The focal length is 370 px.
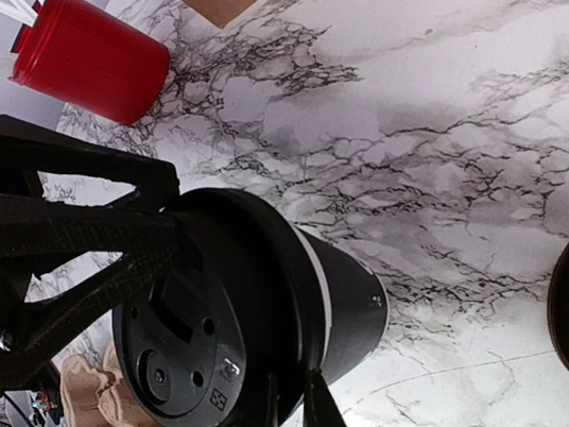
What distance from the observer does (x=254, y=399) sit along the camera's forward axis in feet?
0.261

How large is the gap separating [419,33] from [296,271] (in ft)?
0.615

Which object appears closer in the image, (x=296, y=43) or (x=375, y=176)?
(x=375, y=176)

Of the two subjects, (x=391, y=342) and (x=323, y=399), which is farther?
(x=391, y=342)

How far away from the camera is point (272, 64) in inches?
10.76

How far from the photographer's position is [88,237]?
84mm

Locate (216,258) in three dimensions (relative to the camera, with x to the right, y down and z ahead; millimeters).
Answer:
(-19, 12, 99)

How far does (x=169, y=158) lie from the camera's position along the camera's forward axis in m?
0.323

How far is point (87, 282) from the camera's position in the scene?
9.6cm

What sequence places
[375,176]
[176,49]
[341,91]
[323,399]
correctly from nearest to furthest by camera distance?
[323,399] → [375,176] → [341,91] → [176,49]

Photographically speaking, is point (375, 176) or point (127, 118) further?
point (127, 118)

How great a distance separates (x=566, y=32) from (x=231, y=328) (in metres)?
0.232

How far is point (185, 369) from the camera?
104 mm

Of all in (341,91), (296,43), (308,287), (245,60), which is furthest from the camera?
(245,60)

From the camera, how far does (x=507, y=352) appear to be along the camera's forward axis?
15.0cm

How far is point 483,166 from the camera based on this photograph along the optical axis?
174 mm

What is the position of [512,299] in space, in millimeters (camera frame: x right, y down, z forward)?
(112, 43, 154)

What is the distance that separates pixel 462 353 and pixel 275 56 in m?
0.245

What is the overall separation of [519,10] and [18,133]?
0.267 metres

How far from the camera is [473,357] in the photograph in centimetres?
15.9

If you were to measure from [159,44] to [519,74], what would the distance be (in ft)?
1.161

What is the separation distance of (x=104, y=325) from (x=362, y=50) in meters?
0.353

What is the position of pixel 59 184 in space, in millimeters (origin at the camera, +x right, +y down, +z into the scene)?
(-338, -42, 481)
